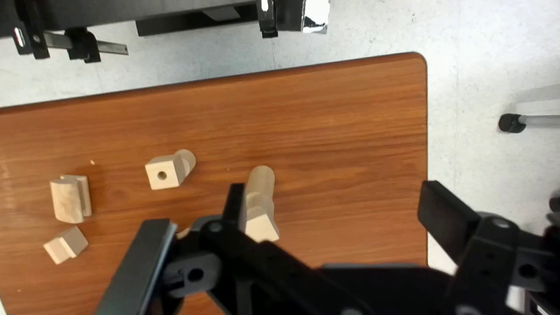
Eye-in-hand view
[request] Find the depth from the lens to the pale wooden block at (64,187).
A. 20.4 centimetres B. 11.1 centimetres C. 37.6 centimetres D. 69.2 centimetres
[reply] C.
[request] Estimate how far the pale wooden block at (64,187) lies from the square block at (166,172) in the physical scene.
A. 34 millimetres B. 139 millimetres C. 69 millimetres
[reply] B.
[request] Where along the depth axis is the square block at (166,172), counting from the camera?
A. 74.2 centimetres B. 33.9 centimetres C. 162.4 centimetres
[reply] B.
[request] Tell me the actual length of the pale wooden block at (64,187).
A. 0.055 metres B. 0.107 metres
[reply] A.
